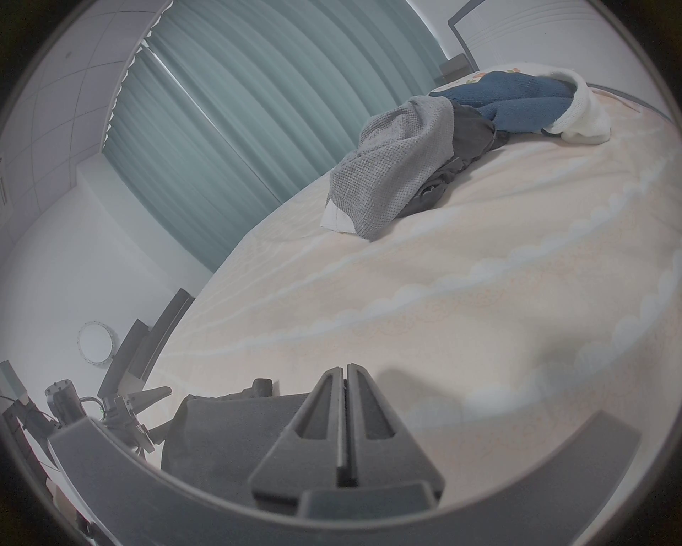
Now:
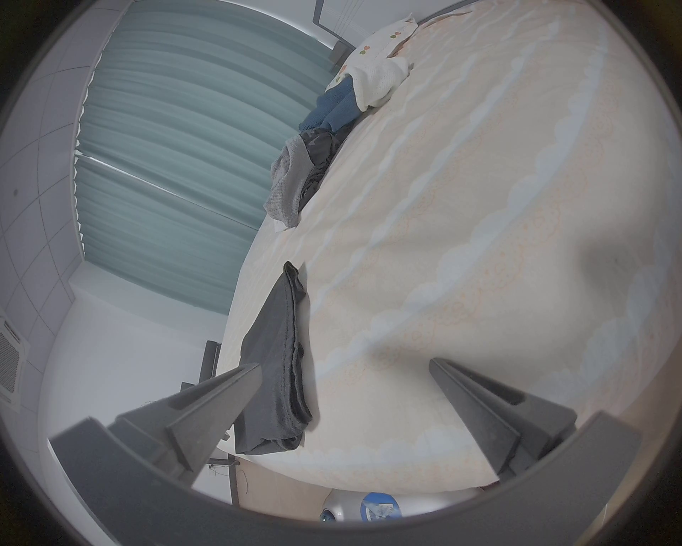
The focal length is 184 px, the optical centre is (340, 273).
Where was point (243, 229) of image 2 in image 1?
[268, 197]
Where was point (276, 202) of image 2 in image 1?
[366, 178]
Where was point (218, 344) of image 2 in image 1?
[190, 298]
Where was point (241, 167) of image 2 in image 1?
[298, 131]
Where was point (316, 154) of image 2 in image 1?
[463, 141]
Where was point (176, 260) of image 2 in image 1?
[187, 195]
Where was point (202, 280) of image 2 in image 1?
[204, 227]
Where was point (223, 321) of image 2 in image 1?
[206, 276]
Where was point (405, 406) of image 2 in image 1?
out of view
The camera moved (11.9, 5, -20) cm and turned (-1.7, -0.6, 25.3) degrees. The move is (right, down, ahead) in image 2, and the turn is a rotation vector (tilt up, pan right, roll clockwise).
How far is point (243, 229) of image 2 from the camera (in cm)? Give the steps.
In image 1: (268, 197)
Lens distortion: too large to triangulate
Depth ~ 173.7 cm
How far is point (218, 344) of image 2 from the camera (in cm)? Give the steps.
In image 1: (190, 298)
Lens distortion: too large to triangulate
Depth ~ 219.8 cm
